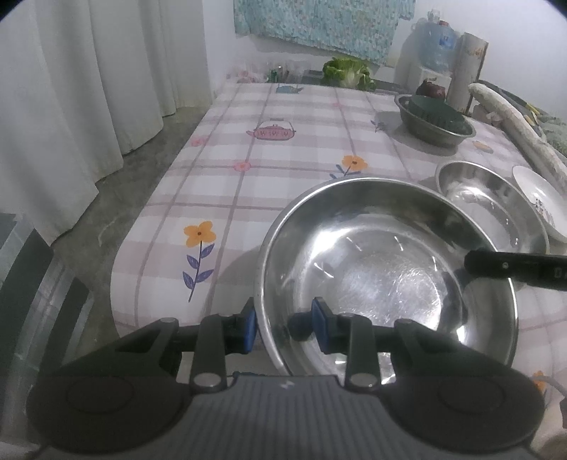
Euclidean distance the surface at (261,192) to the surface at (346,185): 13 centimeters
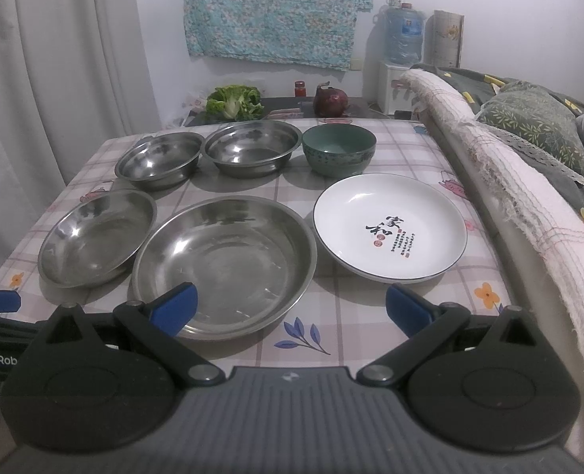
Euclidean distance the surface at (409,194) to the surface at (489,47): 217 centimeters
